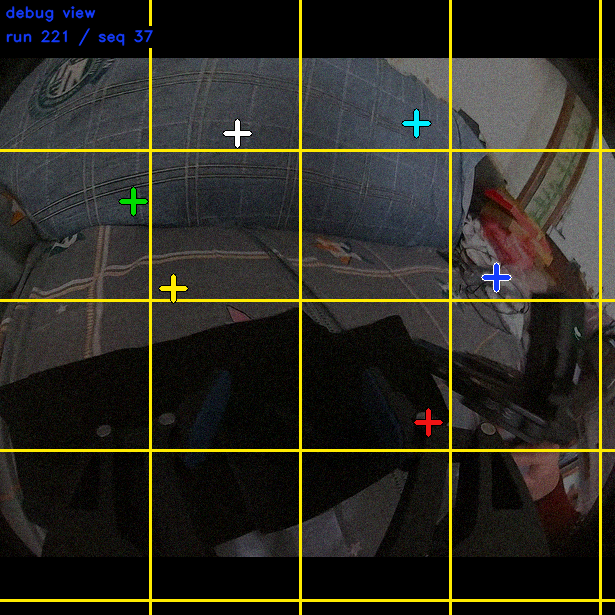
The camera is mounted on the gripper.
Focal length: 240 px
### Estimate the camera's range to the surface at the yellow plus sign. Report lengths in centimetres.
around 22.0 cm

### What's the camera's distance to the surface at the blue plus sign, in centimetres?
around 53.0 cm

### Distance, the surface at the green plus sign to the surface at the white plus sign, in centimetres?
around 17.6 cm

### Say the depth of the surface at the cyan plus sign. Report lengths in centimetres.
around 36.3 cm

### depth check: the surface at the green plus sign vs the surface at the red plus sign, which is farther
the surface at the green plus sign

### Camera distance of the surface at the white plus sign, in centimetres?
around 26.3 cm

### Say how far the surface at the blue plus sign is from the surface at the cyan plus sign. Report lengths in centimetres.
around 49.9 cm

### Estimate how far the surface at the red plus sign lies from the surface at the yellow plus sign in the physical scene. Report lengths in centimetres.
around 23.9 cm

